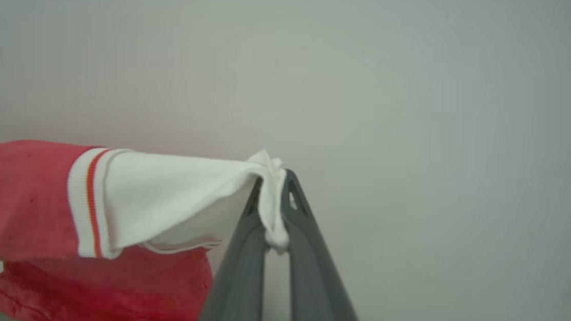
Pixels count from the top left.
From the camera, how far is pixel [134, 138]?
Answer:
Roughly 25.8 cm.
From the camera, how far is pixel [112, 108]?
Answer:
Roughly 24.4 cm.
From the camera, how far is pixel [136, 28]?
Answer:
Roughly 21.0 cm.
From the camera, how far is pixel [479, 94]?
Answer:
Roughly 22.5 cm.
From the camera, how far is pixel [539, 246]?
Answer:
Roughly 30.1 cm.
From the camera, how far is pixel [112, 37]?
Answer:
Roughly 21.4 cm.
